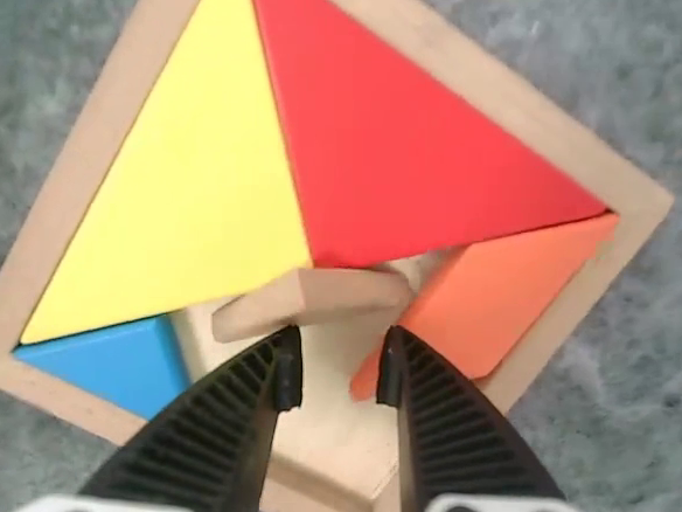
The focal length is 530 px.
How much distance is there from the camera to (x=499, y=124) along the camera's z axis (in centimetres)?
11.4

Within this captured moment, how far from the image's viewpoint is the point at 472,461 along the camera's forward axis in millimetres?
86

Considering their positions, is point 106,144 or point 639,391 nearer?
point 106,144

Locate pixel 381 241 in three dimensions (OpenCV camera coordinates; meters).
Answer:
(0.009, -0.003, 0.118)

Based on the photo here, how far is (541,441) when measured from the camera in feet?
0.485

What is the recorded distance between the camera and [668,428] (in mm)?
149

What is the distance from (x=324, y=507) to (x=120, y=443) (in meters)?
0.055

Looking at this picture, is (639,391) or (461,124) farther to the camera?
(639,391)

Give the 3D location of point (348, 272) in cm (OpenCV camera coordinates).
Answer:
(0.2, 0.4, 11.8)

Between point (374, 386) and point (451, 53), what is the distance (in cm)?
7.7

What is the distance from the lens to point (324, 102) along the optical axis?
11.0 centimetres

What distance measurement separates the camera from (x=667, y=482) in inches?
6.09

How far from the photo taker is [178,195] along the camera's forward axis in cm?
11.4

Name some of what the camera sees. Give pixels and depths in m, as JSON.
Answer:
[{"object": "large yellow triangle", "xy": [181, 201], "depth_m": 0.114}, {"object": "large red triangle", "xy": [403, 154], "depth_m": 0.114}]

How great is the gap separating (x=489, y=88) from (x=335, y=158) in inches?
1.41

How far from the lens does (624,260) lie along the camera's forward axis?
0.125m
